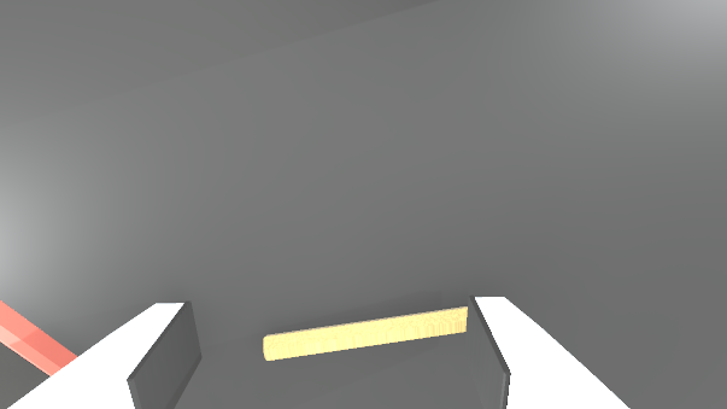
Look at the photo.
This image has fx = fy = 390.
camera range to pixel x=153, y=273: 9.6 centimetres
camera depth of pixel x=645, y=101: 9.3 centimetres
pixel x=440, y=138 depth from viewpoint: 9.2 centimetres
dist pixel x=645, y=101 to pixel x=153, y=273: 12.7 centimetres
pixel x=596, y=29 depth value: 8.7 centimetres
